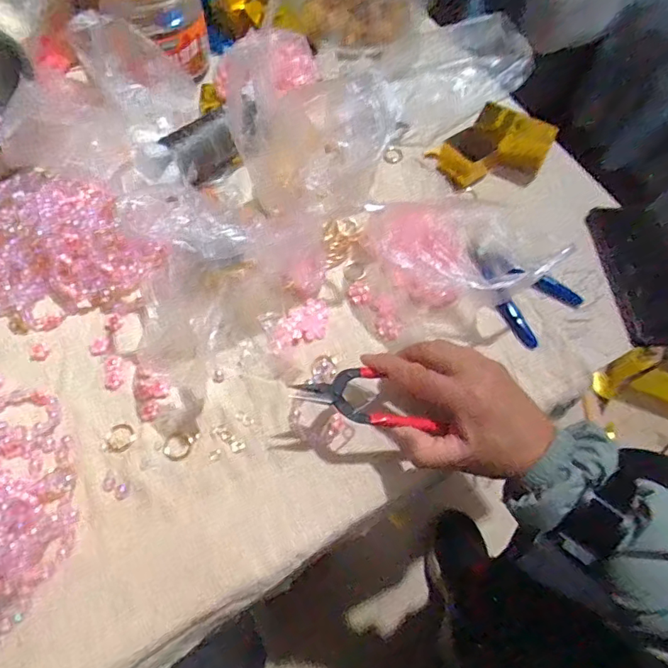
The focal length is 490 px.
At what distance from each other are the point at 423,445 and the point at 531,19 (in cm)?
92.9

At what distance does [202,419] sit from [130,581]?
0.127 meters

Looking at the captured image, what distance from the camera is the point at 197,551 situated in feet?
1.214

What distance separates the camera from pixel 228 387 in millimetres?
423

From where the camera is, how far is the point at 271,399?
41.8 centimetres

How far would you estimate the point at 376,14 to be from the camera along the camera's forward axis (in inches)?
23.37

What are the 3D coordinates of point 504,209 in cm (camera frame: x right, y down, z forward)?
(15.8, -11.6, 45.3)

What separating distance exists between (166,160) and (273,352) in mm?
213

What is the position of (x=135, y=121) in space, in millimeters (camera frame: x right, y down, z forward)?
(-209, -225, 515)

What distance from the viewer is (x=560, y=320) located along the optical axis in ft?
1.552

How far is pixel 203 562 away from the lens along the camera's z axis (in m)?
0.367

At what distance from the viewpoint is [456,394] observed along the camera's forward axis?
354 millimetres

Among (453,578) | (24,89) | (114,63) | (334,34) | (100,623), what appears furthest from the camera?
(453,578)

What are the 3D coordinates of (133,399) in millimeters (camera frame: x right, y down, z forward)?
(-170, 55, 414)

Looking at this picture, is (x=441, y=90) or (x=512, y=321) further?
(x=441, y=90)

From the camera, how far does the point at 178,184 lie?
1.507 feet

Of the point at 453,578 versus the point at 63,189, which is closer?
the point at 63,189

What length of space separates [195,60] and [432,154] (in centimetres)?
28.9

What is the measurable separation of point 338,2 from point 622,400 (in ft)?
2.932

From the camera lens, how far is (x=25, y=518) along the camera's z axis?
0.347m

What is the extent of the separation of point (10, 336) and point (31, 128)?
0.190 metres

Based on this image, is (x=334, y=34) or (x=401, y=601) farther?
(x=401, y=601)

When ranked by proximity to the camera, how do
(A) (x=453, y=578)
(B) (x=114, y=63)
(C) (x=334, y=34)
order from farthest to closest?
(A) (x=453, y=578), (C) (x=334, y=34), (B) (x=114, y=63)
